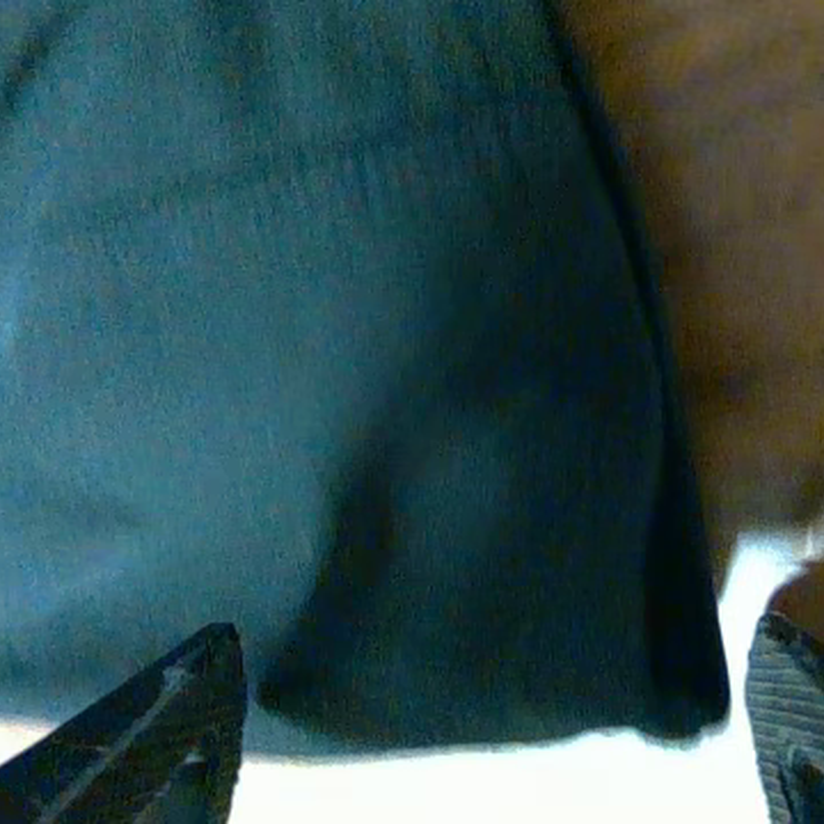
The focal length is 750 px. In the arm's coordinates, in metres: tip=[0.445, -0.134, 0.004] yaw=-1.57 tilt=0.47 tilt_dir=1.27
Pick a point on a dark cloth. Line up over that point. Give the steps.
Dark cloth: pixel (216, 355)
Where the gripper would land: (529, 631)
Offset right in the picture ≈ -0.055 m
Offset up in the picture ≈ 0.034 m
Picture right, in the arm's axes = (cos(yaw), sin(yaw)) = (cos(-1.57), sin(-1.57)) = (0.001, -1.000)
Picture up, in the arm's axes = (-sin(yaw), cos(yaw)) = (1.000, 0.001)
Move = offset right * picture right + offset up * picture up = -0.055 * (0.001, -1.000) + 0.034 * (1.000, 0.001) = (0.034, 0.055) m
Goal = tip + move = (0.445, -0.134) + (0.034, 0.055) = (0.479, -0.079) m
Distance to move = sqrt(0.034^2 + 0.055^2) = 0.065 m
Lined up to begin with (within 0.02 m)? 0.065 >= 0.02, so no
